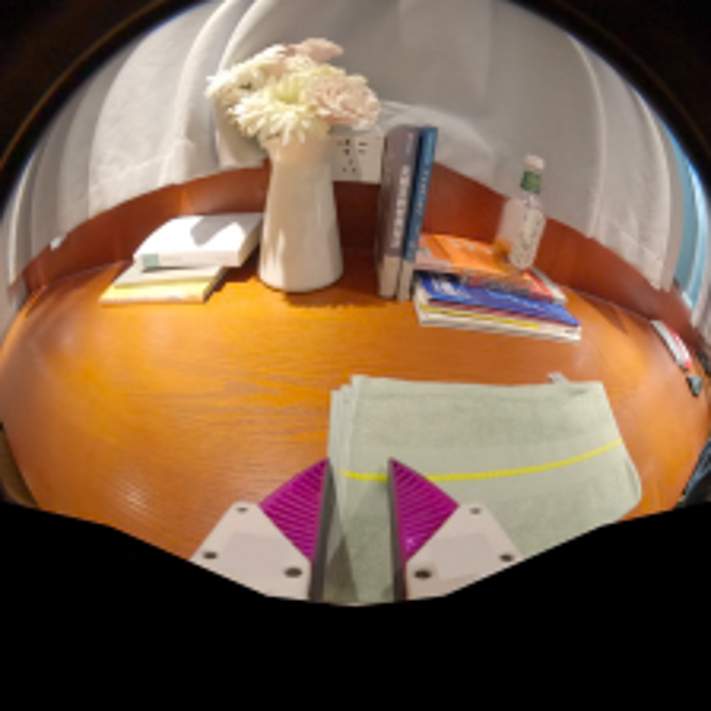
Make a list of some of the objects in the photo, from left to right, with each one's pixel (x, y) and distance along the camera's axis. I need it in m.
1. white book: [131, 277]; 0.365 m
2. yellow book: [192, 290]; 0.350 m
3. white book: [226, 239]; 0.374 m
4. white vase: [299, 239]; 0.337 m
5. white power outlet: [357, 157]; 0.355 m
6. gray book: [401, 144]; 0.248 m
7. blue book: [426, 138]; 0.229 m
8. blue book: [442, 287]; 0.366 m
9. orange book: [477, 261]; 0.390 m
10. clear bottle: [522, 226]; 0.317 m
11. green towel: [550, 461]; 0.197 m

